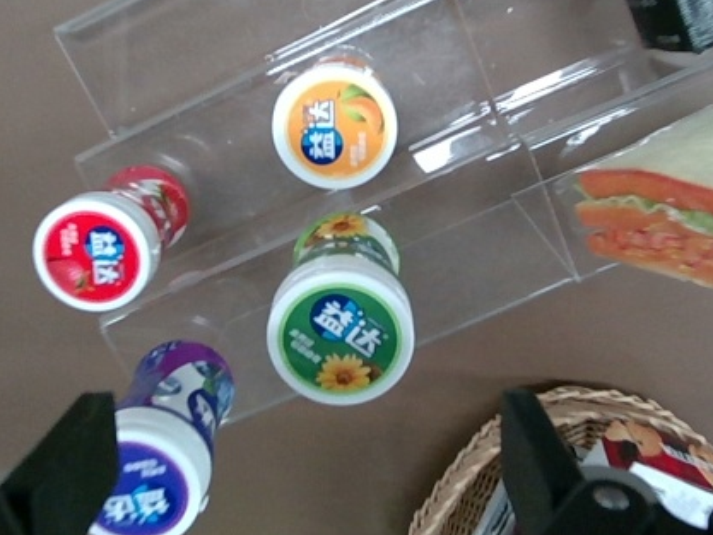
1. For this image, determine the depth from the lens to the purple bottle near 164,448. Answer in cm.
25.5 centimeters.
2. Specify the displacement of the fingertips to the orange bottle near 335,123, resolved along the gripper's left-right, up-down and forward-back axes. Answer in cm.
0.0 centimeters to the right; 5.7 centimeters up; 14.2 centimeters forward.
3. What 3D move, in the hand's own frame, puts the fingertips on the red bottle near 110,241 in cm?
10.4 centimeters to the left; 0.2 centimeters up; 14.8 centimeters forward.
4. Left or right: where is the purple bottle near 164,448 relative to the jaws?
Left.
